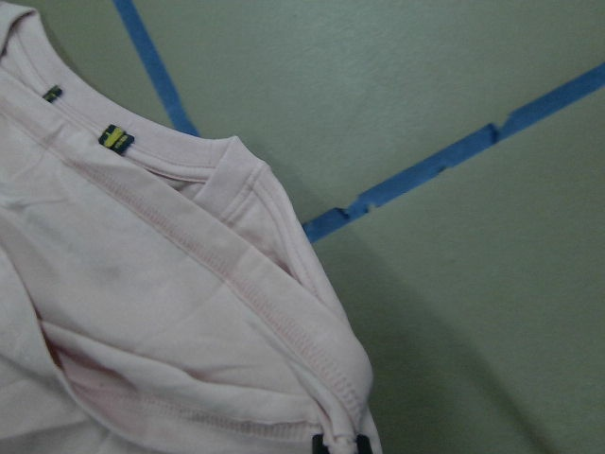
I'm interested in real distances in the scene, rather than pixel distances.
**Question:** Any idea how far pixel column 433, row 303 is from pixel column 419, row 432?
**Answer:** ~53 millimetres

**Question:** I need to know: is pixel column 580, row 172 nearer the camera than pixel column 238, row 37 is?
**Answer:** yes

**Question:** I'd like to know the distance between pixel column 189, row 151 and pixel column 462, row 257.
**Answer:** ~137 millimetres

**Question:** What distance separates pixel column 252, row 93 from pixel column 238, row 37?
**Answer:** ~35 millimetres

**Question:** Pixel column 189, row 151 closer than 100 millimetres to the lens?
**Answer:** no

